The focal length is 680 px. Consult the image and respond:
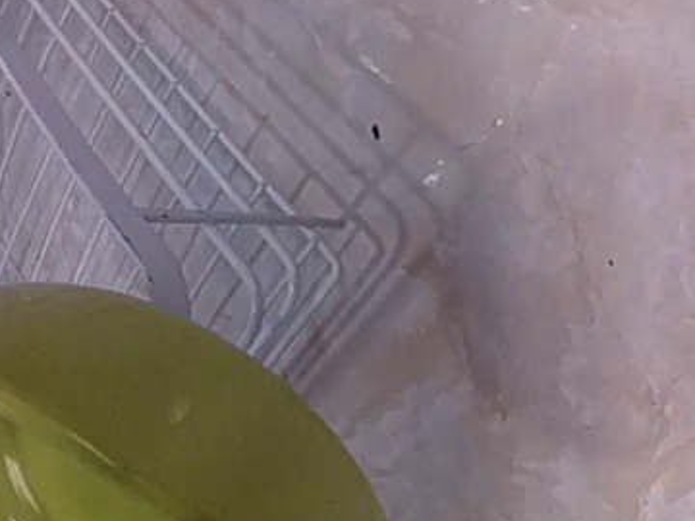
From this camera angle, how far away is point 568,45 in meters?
0.197

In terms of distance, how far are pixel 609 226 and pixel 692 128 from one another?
40mm

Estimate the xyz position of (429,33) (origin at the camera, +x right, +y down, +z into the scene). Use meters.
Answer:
(0.027, -0.077, 0.222)

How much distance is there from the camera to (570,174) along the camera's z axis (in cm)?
20.3

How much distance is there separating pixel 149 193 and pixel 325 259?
0.337 ft

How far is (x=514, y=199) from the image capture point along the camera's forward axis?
21.5 cm

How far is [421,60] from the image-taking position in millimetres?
226

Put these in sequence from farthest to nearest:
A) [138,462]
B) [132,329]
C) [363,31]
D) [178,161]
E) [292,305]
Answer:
[178,161], [292,305], [363,31], [132,329], [138,462]

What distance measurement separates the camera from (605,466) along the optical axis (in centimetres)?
20.9

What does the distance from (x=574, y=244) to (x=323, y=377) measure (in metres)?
0.114

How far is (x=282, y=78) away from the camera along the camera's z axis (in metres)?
0.259

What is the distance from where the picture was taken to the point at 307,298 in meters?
0.266

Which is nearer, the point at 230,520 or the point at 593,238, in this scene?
the point at 230,520

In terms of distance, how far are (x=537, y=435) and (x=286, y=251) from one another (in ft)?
0.390

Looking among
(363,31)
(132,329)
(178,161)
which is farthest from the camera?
(178,161)

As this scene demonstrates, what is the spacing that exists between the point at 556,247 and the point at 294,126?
11.1 cm

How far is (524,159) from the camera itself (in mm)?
211

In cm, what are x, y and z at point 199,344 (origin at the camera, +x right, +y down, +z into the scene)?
(-2.0, 1.1, 9.0)

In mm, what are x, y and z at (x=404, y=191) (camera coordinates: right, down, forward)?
(20, -24, 237)

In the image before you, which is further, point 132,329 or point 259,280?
point 259,280

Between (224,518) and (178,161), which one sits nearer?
(224,518)

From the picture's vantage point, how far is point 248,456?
0.075 metres

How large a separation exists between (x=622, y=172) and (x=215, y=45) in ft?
0.572
